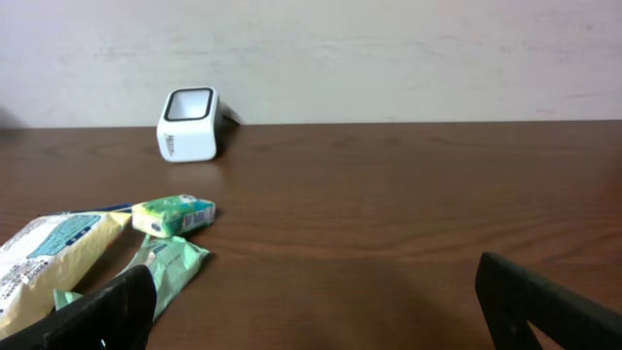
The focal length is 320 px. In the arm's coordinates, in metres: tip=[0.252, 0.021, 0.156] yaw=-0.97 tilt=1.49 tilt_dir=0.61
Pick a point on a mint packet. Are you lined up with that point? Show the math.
Mint packet: at (171, 257)
Spot straight below the gripper: below the picture
Offset right in the picture ≈ -0.132 m
Offset up in the picture ≈ 0.147 m
Picture right, in the arm's axes = (cos(yaw), sin(yaw)) = (cos(-0.97), sin(-0.97)) = (0.565, -0.825)
Picture up, in the arm's axes = (-sin(yaw), cos(yaw)) = (0.825, 0.565)
Move = offset right × picture right + offset up × picture up = -0.132 × (0.565, -0.825) + 0.147 × (0.825, 0.565) = (0.047, 0.192) m
New position = tip + move = (0.252, 0.021) + (0.047, 0.192) = (0.299, 0.213) m
Distance to move = √(0.047² + 0.192²) = 0.198 m
Lined up (within 0.02 m)? 0.198 ≥ 0.02, so no
